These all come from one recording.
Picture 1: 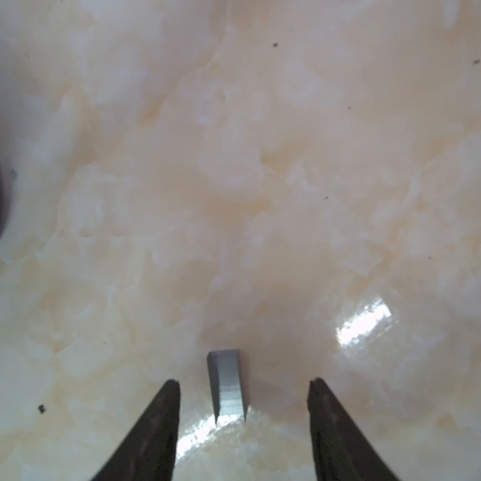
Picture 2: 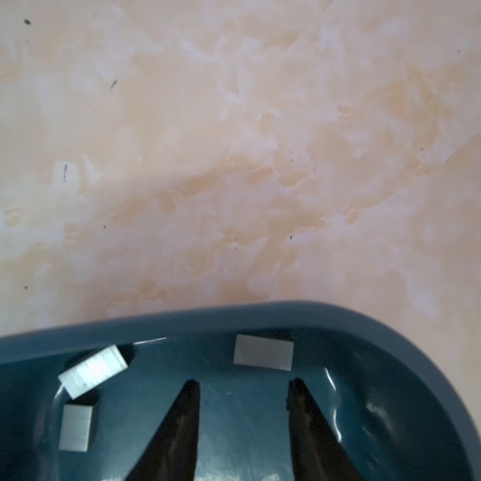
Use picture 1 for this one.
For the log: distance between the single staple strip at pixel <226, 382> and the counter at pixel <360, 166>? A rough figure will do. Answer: 0.10 m
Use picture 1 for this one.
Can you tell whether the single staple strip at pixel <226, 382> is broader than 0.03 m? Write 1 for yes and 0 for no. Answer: 0
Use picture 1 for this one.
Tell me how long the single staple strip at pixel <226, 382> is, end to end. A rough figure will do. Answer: 0.03 m
